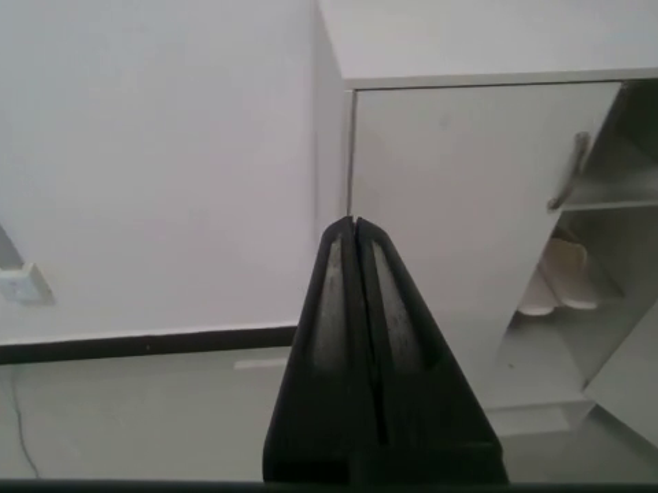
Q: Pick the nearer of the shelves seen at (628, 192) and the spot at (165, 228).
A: the shelves seen at (628, 192)
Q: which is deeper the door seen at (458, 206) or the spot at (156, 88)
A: the spot at (156, 88)
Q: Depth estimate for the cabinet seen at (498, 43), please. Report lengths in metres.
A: approximately 0.49 metres
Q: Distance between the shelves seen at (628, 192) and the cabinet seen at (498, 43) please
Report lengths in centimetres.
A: approximately 35 centimetres
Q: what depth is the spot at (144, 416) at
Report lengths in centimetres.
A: approximately 100 centimetres
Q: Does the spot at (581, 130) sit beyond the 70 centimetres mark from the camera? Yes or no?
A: no
